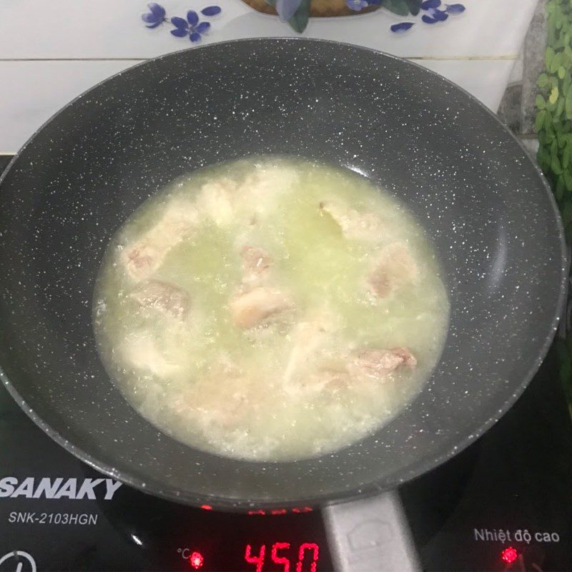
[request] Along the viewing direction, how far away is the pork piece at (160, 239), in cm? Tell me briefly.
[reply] 44.6 centimeters.
